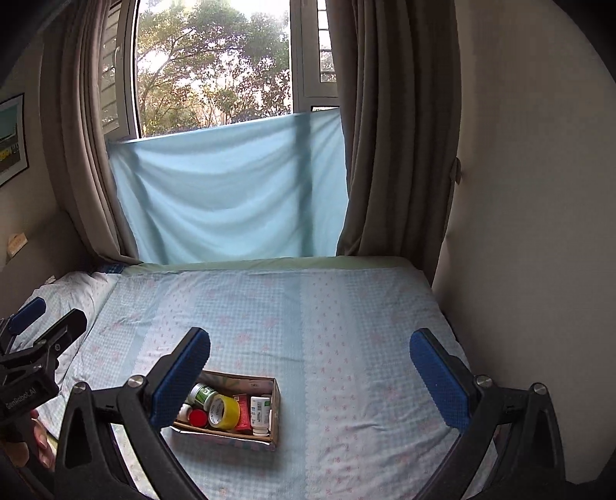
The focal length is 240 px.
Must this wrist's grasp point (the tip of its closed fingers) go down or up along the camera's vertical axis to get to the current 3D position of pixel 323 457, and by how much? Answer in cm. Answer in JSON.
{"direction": "down", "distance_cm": 44.0}

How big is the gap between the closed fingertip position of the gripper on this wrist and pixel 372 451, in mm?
548

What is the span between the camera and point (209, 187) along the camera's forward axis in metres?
1.07

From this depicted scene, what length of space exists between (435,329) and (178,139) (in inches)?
54.41

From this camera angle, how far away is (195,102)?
2.765 ft

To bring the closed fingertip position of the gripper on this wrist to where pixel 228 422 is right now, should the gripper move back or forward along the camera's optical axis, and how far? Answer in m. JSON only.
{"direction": "forward", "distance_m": 0.327}

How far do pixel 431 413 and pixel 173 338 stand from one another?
0.87m

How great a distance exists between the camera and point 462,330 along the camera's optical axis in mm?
827

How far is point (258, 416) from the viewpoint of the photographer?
1.570 ft

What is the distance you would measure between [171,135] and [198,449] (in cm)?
127.7

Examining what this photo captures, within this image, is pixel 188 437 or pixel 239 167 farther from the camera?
pixel 239 167

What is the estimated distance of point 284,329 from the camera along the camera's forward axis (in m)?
0.77

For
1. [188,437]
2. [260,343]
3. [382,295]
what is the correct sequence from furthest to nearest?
[382,295] > [260,343] > [188,437]

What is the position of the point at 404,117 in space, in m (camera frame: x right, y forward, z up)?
(0.354, 0.700, 0.540)

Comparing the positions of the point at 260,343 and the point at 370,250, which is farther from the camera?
the point at 370,250

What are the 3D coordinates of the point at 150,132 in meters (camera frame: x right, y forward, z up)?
(-0.833, 0.890, 0.690)

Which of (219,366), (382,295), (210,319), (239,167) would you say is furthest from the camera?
(239,167)

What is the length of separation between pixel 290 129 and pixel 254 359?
935mm

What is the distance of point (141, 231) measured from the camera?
3.903ft

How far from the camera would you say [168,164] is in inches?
38.38

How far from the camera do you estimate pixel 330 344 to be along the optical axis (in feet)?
2.33

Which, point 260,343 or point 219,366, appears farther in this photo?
point 260,343

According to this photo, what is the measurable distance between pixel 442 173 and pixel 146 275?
143.2cm

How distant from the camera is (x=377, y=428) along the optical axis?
0.48 m

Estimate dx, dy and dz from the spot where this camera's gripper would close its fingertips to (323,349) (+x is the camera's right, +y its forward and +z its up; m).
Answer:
(0.047, 0.568, -0.232)

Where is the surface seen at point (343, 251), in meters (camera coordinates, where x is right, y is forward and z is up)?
(0.172, 1.133, 0.057)

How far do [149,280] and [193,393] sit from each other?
2.300 feet
